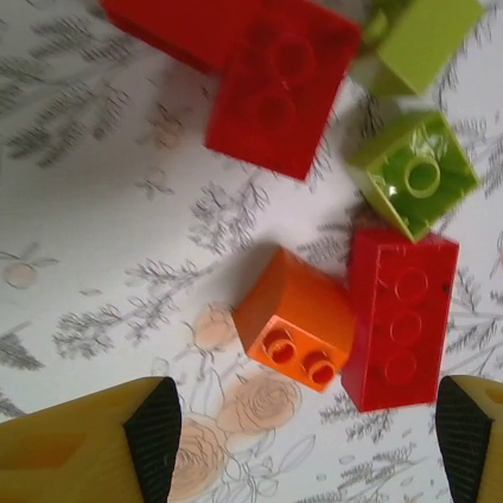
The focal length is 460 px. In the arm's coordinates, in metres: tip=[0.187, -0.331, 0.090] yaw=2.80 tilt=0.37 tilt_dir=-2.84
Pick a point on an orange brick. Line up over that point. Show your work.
Orange brick: pixel (293, 320)
Spot straight below the gripper: (241, 278)
Offset right in the image ≈ 0.011 m
Offset up in the image ≈ -0.006 m
Image right, in the arm's axes = (cos(yaw), sin(yaw)) = (cos(2.80), sin(2.80)) = (-0.942, 0.335)
Image up, in the arm's axes = (-sin(yaw), cos(yaw)) = (-0.335, -0.942)
Move = offset right × image right + offset up × image up = 0.011 × (-0.942, 0.335) + (-0.006) × (-0.335, -0.942) = (-0.008, 0.009) m
New position = tip + move = (0.187, -0.331) + (-0.008, 0.009) = (0.179, -0.322) m
Length of the move = √((-0.008)² + 0.009²) = 0.012 m
Already lined up (within 0.02 m)? 0.012 < 0.02, so yes
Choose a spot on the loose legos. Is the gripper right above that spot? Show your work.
Loose legos: pixel (414, 169)
Spot straight below the gripper: (241, 278)
Offset right in the image ≈ 0.056 m
Offset up in the image ≈ 0.039 m
Image right, in the arm's axes = (cos(yaw), sin(yaw)) = (cos(2.80), sin(2.80)) = (-0.942, 0.335)
Image up, in the arm's axes = (-sin(yaw), cos(yaw)) = (-0.335, -0.942)
Move = offset right × image right + offset up × image up = 0.056 × (-0.942, 0.335) + 0.039 × (-0.335, -0.942) = (-0.066, -0.018) m
New position = tip + move = (0.187, -0.331) + (-0.066, -0.018) = (0.121, -0.349) m
Length of the move = √((-0.066)² + (-0.018)²) = 0.068 m
Lined up (within 0.02 m)? 0.068 ≥ 0.02, so no
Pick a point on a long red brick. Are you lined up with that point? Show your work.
Long red brick: pixel (399, 313)
Spot straight below the gripper: (241, 278)
Offset right in the image ≈ 0.051 m
Offset up in the image ≈ -0.012 m
Image right, in the arm's axes = (cos(yaw), sin(yaw)) = (cos(2.80), sin(2.80)) = (-0.942, 0.335)
Image up, in the arm's axes = (-sin(yaw), cos(yaw)) = (-0.335, -0.942)
Move = offset right × image right + offset up × image up = 0.051 × (-0.942, 0.335) + (-0.012) × (-0.335, -0.942) = (-0.044, 0.028) m
New position = tip + move = (0.187, -0.331) + (-0.044, 0.028) = (0.143, -0.303) m
Length of the move = √((-0.044)² + 0.028²) = 0.052 m
Lined up (within 0.02 m)? 0.052 ≥ 0.02, so no
